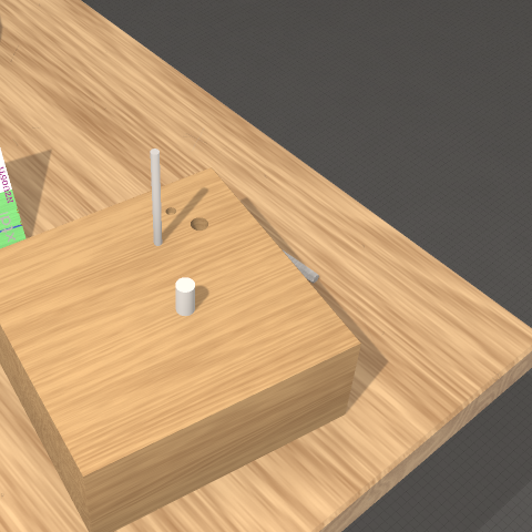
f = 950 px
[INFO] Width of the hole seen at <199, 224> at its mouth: 1 cm
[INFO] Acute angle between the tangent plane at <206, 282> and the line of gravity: 90 degrees
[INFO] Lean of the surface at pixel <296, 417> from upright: 0 degrees
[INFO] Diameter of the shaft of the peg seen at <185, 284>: 1 cm
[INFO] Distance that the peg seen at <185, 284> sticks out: 2 cm
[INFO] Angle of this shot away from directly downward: 42 degrees
